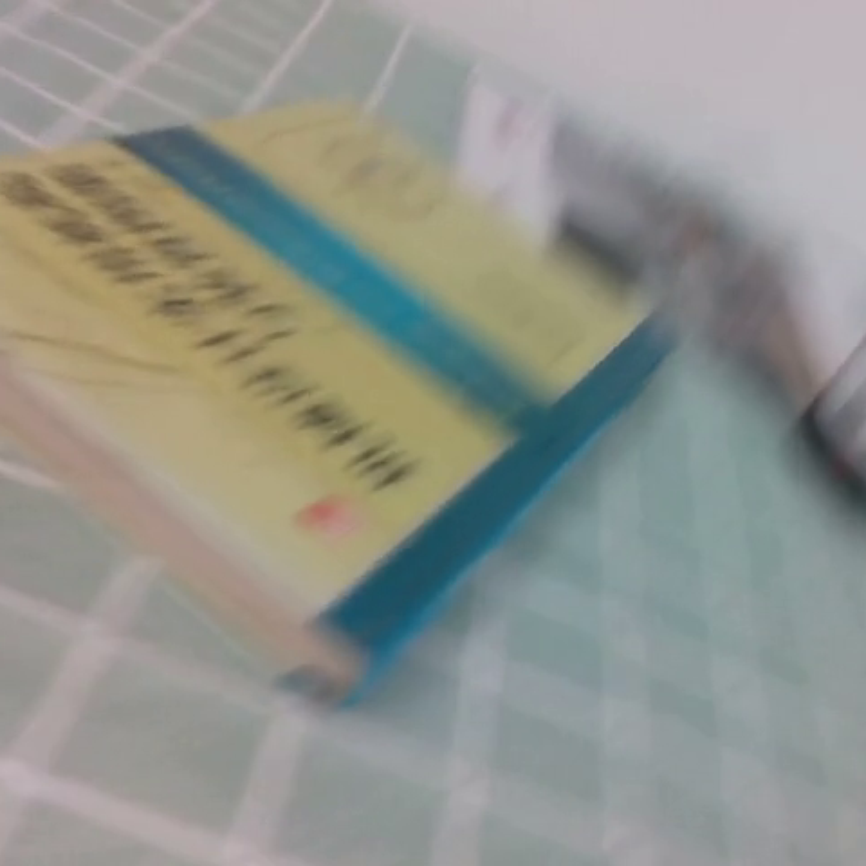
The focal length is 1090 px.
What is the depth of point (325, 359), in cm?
35.5
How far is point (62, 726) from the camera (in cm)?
23.0
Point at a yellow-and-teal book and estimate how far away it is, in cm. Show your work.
Position in the image: (298, 361)
Edge pixels: (67, 146), (508, 529)
Size in pixels = √((508 − 67)² + (529 − 146)²) = 584 px
True size ≈ 19.8 cm
Distance from the camera = focal length × true size / size in pixels = 1090 × 19.8 / 584 = 37.0 cm
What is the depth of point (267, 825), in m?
0.240
